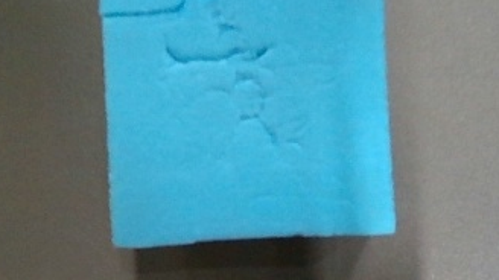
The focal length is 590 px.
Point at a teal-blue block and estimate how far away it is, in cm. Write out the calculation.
Position in the image: (245, 78)
Opposite edges: (107, 110), (385, 95)
Span in the image = √((385 - 107)² + (110 - 95)²) = 278 px
True span ≈ 5.9 cm
Distance = focal length × true span / span in the image = 590 × 5.9 / 278 = 12.5 cm
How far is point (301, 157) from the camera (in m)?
0.12
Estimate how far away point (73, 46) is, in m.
0.19
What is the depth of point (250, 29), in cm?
12.4
